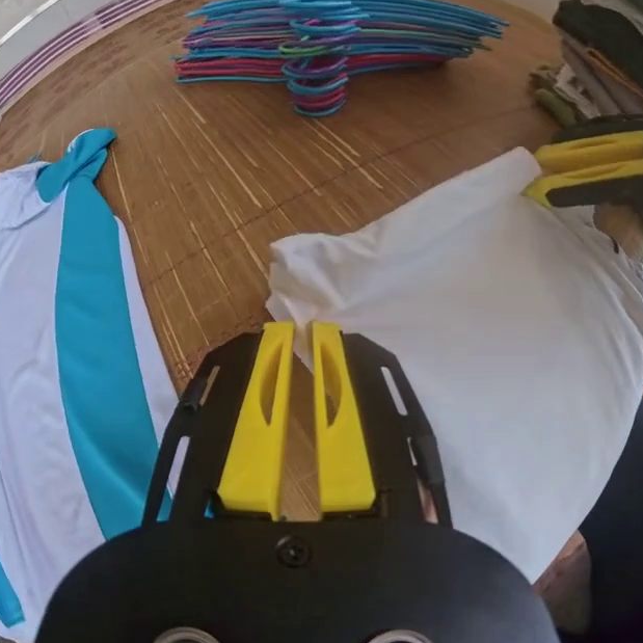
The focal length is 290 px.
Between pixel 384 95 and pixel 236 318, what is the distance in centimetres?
34.4

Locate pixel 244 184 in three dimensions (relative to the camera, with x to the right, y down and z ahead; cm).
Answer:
(-7.5, -13.6, 26.6)

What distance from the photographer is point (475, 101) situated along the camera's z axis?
0.31 m

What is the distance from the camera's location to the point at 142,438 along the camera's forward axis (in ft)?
0.62

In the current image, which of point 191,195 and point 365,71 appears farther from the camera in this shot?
point 365,71

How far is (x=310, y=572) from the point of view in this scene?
4.2 centimetres

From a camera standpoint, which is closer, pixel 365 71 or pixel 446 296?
pixel 446 296

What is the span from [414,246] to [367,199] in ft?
0.22

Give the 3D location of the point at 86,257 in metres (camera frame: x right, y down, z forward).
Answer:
(-0.250, -0.069, 0.248)

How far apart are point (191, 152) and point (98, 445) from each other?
324 millimetres

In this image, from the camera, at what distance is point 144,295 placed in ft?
0.76

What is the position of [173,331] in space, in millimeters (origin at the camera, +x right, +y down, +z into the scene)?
(-119, 8, 219)

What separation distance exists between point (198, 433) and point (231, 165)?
29.0 centimetres

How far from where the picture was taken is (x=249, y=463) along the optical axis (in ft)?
0.22

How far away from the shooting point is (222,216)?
0.25 metres

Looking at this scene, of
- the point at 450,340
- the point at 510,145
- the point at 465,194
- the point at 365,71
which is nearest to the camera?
the point at 450,340

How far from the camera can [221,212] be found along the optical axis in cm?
25.5

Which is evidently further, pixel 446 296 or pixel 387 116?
pixel 387 116

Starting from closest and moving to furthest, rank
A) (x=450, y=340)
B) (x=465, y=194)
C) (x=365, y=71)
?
(x=450, y=340) → (x=465, y=194) → (x=365, y=71)

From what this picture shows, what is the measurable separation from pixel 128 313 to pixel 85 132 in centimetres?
32.0

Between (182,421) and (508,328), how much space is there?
226 mm

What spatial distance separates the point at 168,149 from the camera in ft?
0.98

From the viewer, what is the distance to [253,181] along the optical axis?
26.6 cm
